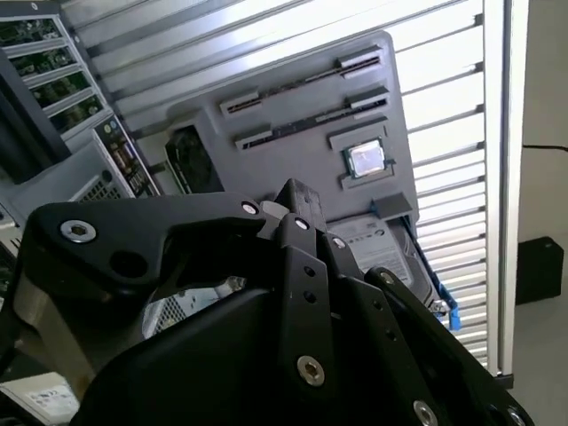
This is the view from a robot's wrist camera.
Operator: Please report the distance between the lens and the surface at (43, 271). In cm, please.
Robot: 6.4 centimeters
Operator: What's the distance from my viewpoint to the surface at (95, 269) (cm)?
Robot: 6.3 centimeters
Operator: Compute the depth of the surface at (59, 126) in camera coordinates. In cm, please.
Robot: 25.5 centimeters
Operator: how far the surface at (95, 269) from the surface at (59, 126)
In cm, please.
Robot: 24.2 centimeters
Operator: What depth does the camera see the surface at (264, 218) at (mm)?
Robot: 113 millimeters
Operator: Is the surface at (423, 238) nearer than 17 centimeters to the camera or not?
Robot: No
